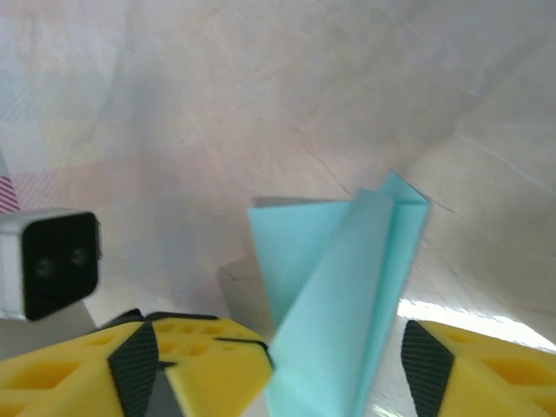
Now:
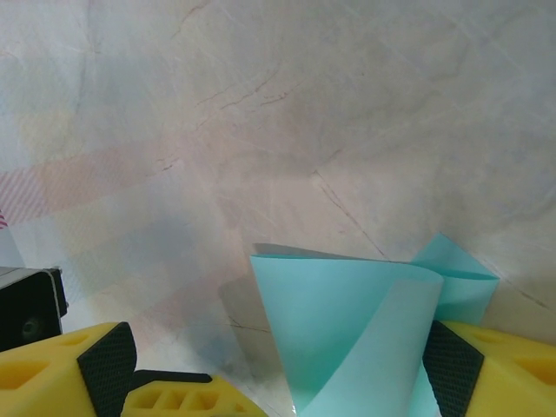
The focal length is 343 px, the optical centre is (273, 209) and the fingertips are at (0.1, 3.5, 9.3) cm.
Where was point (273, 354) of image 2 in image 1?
[262, 300]
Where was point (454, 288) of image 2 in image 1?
[400, 213]
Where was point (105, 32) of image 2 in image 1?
[140, 33]
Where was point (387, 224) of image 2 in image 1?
[348, 164]
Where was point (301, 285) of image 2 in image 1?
[285, 227]
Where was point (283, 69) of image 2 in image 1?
[276, 52]
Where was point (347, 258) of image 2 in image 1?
[320, 200]
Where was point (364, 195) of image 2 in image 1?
[331, 142]
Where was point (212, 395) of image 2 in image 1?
[217, 328]
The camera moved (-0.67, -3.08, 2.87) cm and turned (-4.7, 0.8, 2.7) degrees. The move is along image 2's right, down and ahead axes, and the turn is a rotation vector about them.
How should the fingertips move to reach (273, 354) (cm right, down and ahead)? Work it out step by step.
In image 1: (262, 300)
Lens distortion: small
With the camera's turn undone = (262, 300) rotated by (4.7, -0.8, -2.7) degrees = (261, 271)
Parallax in y = 271 - 354 = -83 px
Pixels from centre = 271 - 209 = 62 px
Depth = (focal length × move down - pixels from centre × move ahead) / parallax = (343 × (-3.08) - 62 × 2.87) / (-83) = (-1056.44 - 177.94) / (-83) = -1234.38 / (-83) = 14.9 cm
Right of the camera = (x - centre x) × depth / focal length = (273 - 273) × 14.9 / 343 = 0.0 cm
Down from the camera = (y - centre y) × depth / focal length = (354 - 209) × 14.9 / 343 = 6.3 cm
Offset = (right, down, depth) - fingertips = (0.0, 6.3, 14.9) - (0.1, 3.5, 9.3) = (-0.1, 2.8, 5.6) cm
Between the fingers? no
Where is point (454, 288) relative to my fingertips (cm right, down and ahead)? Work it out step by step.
In image 1: (400, 213)
Lens distortion: small
With the camera's turn undone = (400, 213) rotated by (4.7, -0.8, -2.7) degrees = (394, 179)
Parallax in y = 179 - 288 = -109 px
Pixels from centre = 179 - 209 = -30 px
Depth = (focal length × move down - pixels from centre × move ahead) / parallax = (343 × (-3.08) - (-30) × 2.87) / (-109) = (-1056.44 - (-86.1)) / (-109) = -970.34 / (-109) = 8.9 cm
Right of the camera = (x - centre x) × depth / focal length = (454 - 273) × 8.9 / 343 = 4.7 cm
Down from the camera = (y - centre y) × depth / focal length = (288 - 209) × 8.9 / 343 = 2.0 cm
Offset = (right, down, depth) - fingertips = (4.7, 2.0, 8.9) - (0.1, 3.5, 9.3) = (4.6, -1.5, -0.4) cm
Between the fingers? maybe
